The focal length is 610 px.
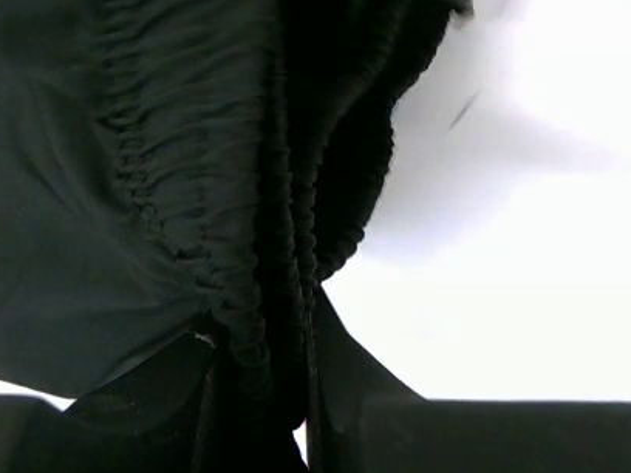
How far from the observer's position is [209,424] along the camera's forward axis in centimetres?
7.9

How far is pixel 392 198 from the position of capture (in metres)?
0.218

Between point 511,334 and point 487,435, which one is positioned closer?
point 487,435

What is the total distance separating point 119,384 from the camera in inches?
3.35

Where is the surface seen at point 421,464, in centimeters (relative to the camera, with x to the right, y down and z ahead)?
(0.6, 1.2, 3.2)

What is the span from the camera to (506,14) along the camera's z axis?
18.9 centimetres

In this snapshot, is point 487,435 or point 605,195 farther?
point 605,195

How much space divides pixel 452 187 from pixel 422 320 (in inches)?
2.06

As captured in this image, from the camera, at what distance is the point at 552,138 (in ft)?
0.645

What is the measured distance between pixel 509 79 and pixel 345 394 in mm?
147

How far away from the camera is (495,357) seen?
0.226 meters

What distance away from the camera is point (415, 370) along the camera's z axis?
0.776ft

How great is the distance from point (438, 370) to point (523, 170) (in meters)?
0.082

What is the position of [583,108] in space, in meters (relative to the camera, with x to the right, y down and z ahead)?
(0.085, -0.040, 0.191)

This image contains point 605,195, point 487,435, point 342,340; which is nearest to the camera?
point 487,435

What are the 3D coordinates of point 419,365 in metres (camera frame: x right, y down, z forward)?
(0.040, 0.049, 0.235)

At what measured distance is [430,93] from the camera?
202 millimetres

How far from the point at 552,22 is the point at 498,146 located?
41mm

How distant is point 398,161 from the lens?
21.3 centimetres

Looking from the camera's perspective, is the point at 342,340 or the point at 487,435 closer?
the point at 487,435

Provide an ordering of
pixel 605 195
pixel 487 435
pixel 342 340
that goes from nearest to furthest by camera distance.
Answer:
pixel 487 435, pixel 342 340, pixel 605 195

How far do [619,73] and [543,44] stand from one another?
0.080 ft
